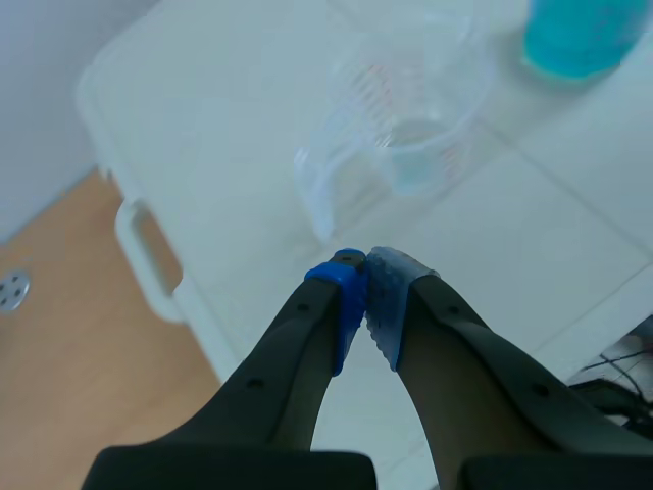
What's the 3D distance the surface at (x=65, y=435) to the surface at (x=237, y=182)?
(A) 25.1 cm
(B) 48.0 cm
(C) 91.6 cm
(B)
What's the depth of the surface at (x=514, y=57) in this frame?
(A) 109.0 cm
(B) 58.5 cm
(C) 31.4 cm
(C)
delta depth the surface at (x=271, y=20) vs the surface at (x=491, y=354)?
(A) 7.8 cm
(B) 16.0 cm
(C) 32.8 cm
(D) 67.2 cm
(C)
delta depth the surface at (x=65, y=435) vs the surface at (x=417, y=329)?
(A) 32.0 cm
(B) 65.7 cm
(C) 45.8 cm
(C)
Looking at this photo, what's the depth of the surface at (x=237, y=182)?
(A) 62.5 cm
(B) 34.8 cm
(B)
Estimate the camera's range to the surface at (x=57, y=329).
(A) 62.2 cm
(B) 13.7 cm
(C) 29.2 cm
(A)
